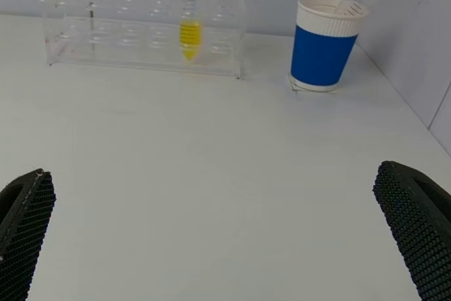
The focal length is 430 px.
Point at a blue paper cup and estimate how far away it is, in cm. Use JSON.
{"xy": [327, 28], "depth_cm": 45.1}
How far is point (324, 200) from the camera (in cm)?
34.3
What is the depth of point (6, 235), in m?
0.10
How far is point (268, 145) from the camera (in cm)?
40.2
